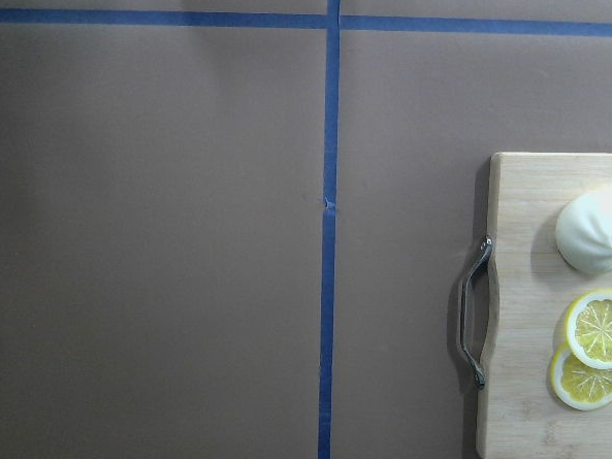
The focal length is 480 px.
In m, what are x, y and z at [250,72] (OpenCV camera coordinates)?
(-0.041, -0.116, 0.359)

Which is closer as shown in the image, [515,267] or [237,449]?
[515,267]

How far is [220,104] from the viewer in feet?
1.183

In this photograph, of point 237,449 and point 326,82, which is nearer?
point 326,82

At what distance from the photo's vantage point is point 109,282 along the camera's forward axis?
0.371 meters

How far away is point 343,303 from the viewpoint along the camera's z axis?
1.222ft

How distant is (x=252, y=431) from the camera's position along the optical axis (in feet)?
1.248

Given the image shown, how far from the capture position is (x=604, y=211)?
321 millimetres

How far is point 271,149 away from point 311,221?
62 mm

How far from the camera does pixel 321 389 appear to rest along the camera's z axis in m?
0.378

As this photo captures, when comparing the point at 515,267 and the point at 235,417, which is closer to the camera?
the point at 515,267

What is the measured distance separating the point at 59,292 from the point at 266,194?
0.580ft

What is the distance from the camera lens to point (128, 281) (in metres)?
0.371

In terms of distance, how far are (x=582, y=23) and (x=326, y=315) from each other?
0.955 feet

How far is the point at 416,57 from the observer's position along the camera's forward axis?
0.357 m

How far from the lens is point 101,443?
15.02 inches

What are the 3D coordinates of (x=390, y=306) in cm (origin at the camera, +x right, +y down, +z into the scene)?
(6.6, 6.0, 37.2)

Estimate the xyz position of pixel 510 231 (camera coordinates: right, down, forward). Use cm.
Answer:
(15.2, 0.2, 35.5)

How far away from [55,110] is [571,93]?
1.264 feet

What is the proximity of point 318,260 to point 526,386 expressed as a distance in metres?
0.187

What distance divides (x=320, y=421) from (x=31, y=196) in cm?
28.2
